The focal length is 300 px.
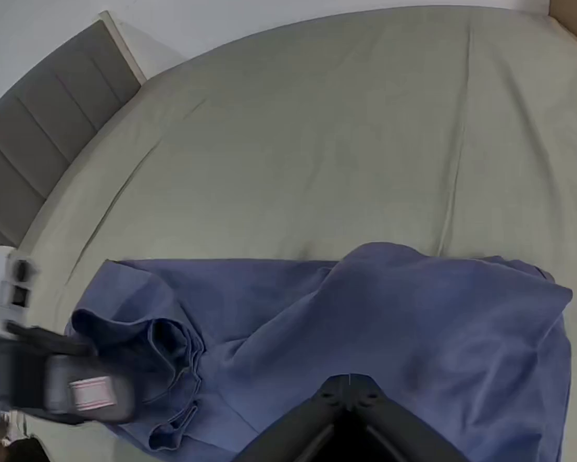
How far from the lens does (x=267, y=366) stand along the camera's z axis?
0.576ft

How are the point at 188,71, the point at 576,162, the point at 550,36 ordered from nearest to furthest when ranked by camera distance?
the point at 576,162 < the point at 550,36 < the point at 188,71

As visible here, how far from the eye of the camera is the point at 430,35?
0.476 metres

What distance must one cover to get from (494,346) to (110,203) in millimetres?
555

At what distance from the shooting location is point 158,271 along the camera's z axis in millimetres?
297

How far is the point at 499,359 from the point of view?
0.423ft

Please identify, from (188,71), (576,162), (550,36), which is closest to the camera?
(576,162)

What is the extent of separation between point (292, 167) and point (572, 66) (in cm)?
53.2

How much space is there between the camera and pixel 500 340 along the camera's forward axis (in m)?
0.132

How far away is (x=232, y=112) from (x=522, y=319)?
49.2cm

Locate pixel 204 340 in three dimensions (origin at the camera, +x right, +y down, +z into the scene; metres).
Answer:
(-0.070, 0.086, 0.225)

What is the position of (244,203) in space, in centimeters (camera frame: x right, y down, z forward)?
(-4.8, -3.0, 32.0)

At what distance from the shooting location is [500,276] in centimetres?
14.6

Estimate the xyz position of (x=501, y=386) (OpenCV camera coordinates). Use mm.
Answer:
(119, 90, 122)

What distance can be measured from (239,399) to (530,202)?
0.281 m

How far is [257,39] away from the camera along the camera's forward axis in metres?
0.811

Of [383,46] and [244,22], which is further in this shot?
[244,22]

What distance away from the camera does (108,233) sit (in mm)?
407

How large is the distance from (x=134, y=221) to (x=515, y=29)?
84.2 cm

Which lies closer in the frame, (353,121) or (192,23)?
(353,121)

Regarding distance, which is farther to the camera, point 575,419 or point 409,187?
point 409,187

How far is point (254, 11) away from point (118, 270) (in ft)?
3.087

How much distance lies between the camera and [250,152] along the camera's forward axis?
1.237 feet
